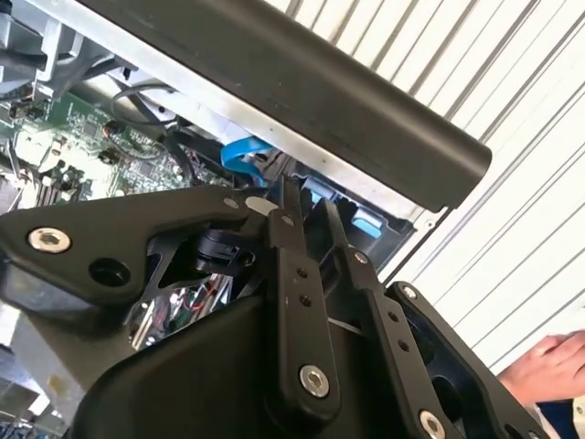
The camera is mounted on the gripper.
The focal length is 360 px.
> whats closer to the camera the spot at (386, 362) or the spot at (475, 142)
The spot at (386, 362).
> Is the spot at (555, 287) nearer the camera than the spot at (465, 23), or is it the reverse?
The spot at (465, 23).
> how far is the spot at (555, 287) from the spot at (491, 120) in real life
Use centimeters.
Around 20.0 cm.
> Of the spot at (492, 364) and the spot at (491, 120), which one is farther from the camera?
The spot at (492, 364).
